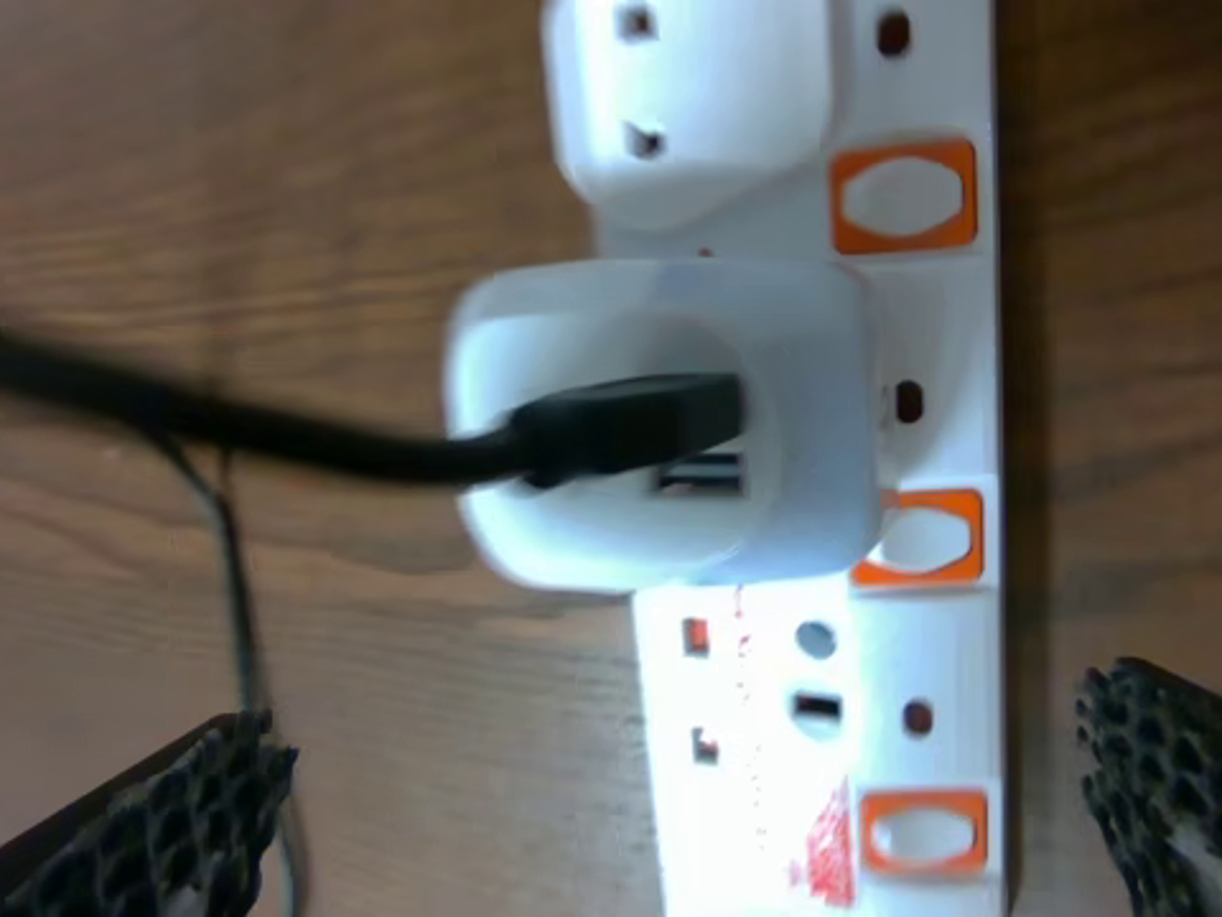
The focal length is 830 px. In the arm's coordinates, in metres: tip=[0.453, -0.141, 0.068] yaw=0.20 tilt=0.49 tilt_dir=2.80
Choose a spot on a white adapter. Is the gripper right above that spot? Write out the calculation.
White adapter: pixel (762, 510)
Where the gripper would land: (782, 602)
Offset right in the image ≈ 0.006 m (measured in the arm's xy plane; from this camera angle, the point appears left of the landing spot)
Offset up in the image ≈ 0.025 m
Image right, in the arm's axes = (cos(yaw), sin(yaw)) = (cos(0.20), sin(0.20)) = (0.980, 0.199)
Image up, in the arm's axes = (-sin(yaw), cos(yaw)) = (-0.199, 0.980)
Move = offset right × image right + offset up × image up = 0.006 × (0.980, 0.199) + 0.025 × (-0.199, 0.980) = (0.001, 0.026) m
New position = tip + move = (0.453, -0.141) + (0.001, 0.026) = (0.454, -0.115) m
Distance to move = √(0.001² + 0.026²) = 0.026 m
Lined up (within 0.02 m)? 0.026 ≥ 0.02, so no
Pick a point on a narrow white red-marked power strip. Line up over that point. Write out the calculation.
Narrow white red-marked power strip: pixel (823, 678)
Where the gripper would land: (782, 602)
Offset right in the image ≈ 0.007 m
Offset up in the image ≈ -0.014 m
Image right, in the arm's axes = (cos(yaw), sin(yaw)) = (cos(0.20), sin(0.20)) = (0.980, 0.199)
Image up, in the arm's axes = (-sin(yaw), cos(yaw)) = (-0.199, 0.980)
Move = offset right × image right + offset up × image up = 0.007 × (0.980, 0.199) + (-0.014) × (-0.199, 0.980) = (0.010, -0.012) m
New position = tip + move = (0.453, -0.141) + (0.010, -0.012) = (0.463, -0.153) m
Distance to move = √(0.010² + (-0.012)²) = 0.016 m
Lined up before moving (within 0.02 m)? 0.016 < 0.02, so yes
